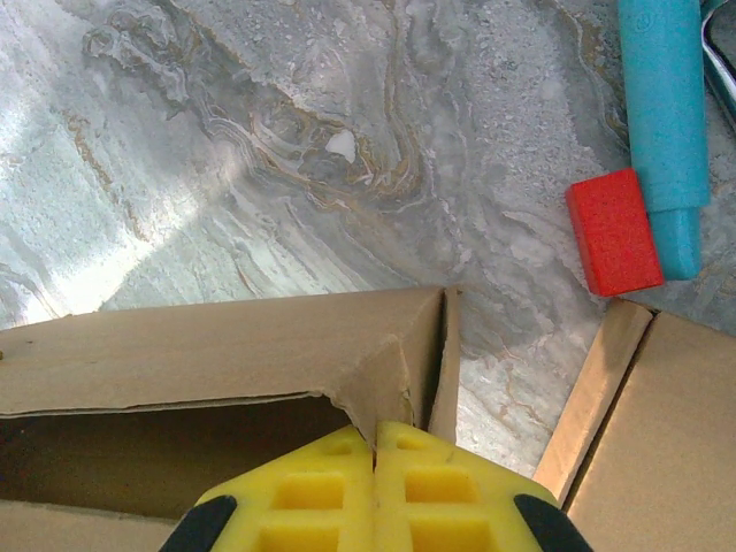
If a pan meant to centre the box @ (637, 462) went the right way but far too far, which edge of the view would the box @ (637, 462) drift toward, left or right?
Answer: left
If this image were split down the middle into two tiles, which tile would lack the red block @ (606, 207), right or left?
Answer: left
